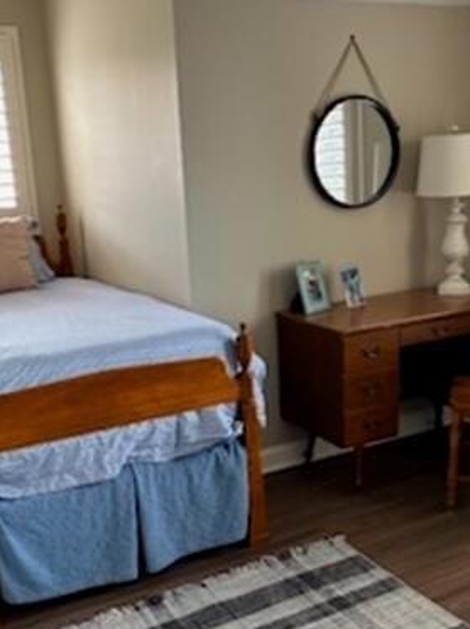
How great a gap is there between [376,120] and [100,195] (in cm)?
145

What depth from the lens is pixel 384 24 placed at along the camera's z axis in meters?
3.59

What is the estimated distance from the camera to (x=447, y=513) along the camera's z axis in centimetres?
304

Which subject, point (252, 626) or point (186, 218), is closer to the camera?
point (252, 626)

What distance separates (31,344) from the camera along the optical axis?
8.48 ft

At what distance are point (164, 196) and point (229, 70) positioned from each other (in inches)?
23.3

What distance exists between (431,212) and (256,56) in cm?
118

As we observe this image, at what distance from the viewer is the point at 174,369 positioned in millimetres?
2615

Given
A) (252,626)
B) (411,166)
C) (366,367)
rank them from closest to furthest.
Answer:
(252,626) → (366,367) → (411,166)

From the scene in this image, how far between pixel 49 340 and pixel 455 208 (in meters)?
2.02

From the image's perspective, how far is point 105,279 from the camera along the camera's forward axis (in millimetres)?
4183

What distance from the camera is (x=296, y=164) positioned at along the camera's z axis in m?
3.48

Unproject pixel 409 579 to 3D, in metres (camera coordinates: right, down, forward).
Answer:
(0.59, 0.90, 2.58)

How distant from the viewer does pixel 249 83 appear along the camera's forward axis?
331cm

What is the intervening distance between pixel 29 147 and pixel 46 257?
0.62 meters

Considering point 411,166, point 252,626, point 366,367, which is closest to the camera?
point 252,626

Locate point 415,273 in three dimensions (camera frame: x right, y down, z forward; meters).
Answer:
(0.90, -0.20, 3.86)

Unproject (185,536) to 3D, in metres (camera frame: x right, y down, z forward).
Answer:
(-0.18, 0.79, 2.72)

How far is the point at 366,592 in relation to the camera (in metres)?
2.50

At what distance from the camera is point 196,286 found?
10.9 ft

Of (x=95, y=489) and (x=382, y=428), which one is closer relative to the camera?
(x=95, y=489)

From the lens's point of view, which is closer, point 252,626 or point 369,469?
point 252,626

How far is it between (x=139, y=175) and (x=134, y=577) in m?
1.84
